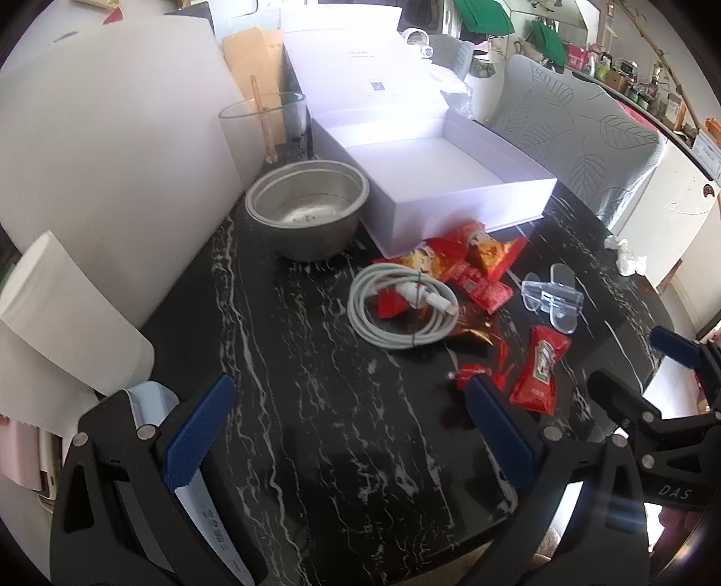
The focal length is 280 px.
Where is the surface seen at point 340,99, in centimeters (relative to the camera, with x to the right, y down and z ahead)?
(-1.4, -26.0, 31.4)

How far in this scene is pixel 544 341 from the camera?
0.169 meters

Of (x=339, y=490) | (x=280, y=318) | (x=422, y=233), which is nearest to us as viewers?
(x=339, y=490)

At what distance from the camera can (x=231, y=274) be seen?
226 mm

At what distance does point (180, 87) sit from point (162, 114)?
1.78 inches

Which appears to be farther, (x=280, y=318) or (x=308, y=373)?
(x=280, y=318)

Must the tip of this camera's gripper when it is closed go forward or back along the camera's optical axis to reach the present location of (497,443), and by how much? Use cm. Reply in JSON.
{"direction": "back", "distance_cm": 5.9}

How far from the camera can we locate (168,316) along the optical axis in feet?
0.656

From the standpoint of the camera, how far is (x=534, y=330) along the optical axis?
0.183 metres

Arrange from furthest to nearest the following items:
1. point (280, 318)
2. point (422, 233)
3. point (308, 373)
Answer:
point (422, 233), point (280, 318), point (308, 373)

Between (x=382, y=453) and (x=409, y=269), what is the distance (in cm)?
11.9

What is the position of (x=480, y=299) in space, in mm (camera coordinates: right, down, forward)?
(95, 7, 189)

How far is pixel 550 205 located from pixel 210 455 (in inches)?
17.87

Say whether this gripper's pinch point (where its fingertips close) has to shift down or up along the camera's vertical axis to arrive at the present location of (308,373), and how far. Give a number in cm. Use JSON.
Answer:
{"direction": "down", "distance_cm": 2.0}

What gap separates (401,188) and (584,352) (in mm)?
253

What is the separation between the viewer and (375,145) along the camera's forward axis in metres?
0.361

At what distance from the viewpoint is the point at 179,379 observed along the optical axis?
16.7 centimetres

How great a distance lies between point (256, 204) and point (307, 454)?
189 mm

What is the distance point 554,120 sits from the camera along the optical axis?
404 millimetres

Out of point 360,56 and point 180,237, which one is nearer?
point 180,237

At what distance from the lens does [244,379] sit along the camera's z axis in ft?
0.559

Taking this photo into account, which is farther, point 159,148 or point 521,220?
point 521,220

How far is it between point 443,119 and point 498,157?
123 millimetres

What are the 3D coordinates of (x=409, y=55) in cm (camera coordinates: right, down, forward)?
(10.2, -40.8, 34.4)

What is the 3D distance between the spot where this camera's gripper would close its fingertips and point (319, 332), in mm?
65

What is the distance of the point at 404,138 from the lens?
1.229ft

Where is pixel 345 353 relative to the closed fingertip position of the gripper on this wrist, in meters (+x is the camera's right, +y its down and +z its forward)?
(-0.003, 0.008, 0.051)
